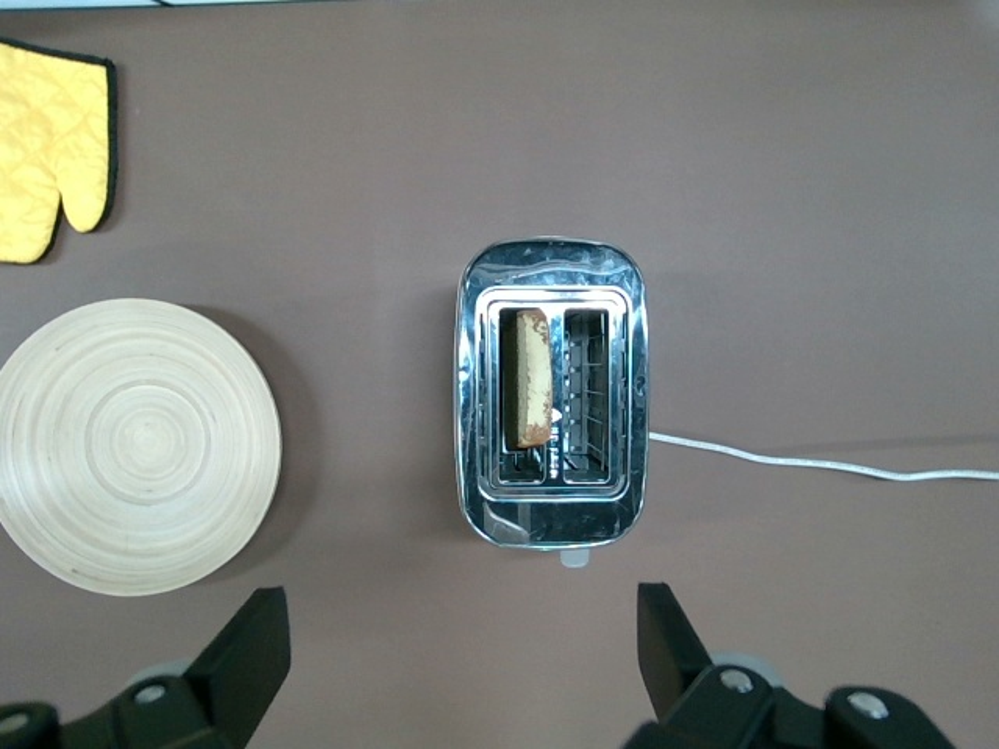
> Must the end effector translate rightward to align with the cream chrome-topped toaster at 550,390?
Yes.
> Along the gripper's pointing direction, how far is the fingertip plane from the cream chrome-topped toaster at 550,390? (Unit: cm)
Around 27.6 cm to go.
